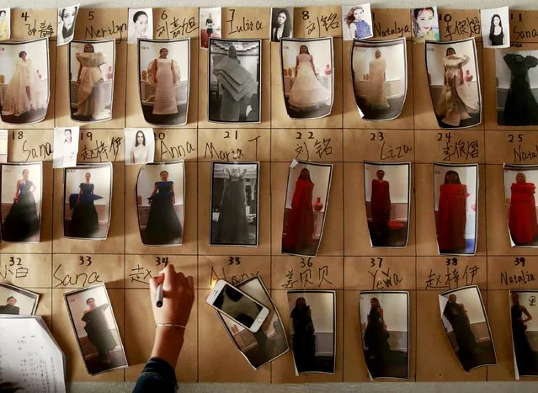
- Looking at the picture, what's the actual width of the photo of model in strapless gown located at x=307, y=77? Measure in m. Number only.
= 0.10
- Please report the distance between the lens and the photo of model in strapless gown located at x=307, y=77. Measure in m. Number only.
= 1.22
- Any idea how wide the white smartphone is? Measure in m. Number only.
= 0.06
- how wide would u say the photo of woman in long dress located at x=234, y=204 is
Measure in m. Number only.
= 0.09
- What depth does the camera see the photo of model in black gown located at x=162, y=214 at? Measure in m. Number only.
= 1.21
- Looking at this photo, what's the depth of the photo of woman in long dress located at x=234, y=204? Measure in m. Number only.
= 1.22
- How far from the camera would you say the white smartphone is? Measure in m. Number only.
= 1.21
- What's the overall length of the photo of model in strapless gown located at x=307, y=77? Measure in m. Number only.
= 0.16
